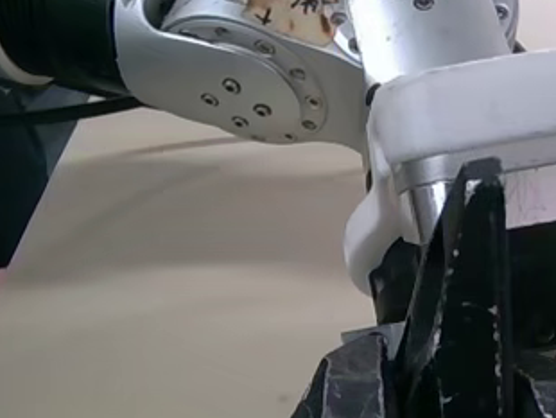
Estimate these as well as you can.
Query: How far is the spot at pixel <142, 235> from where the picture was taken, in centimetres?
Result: 27.1 centimetres
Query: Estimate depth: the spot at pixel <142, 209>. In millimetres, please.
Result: 283 millimetres
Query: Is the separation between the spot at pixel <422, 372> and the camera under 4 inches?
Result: Yes
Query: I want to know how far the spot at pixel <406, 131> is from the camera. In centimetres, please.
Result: 10.3 centimetres
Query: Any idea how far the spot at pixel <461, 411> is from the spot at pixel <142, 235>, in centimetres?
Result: 21.2 centimetres
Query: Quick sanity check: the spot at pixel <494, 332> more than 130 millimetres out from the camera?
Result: No
